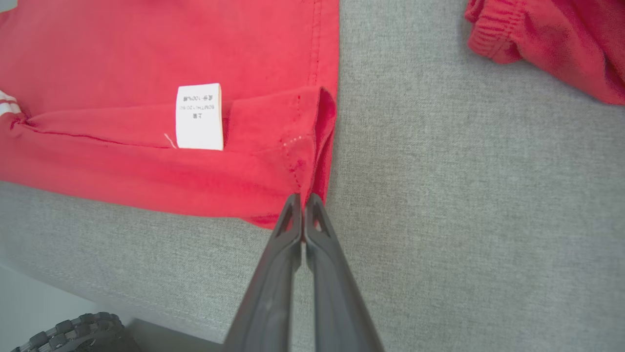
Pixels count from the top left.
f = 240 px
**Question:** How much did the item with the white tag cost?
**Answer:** Can't tell from the photo

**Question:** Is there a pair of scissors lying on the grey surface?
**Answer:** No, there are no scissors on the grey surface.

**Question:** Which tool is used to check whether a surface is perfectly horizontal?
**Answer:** A spirit level

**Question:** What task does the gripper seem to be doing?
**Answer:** Folding or handling clothing

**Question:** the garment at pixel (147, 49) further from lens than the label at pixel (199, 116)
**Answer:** yes

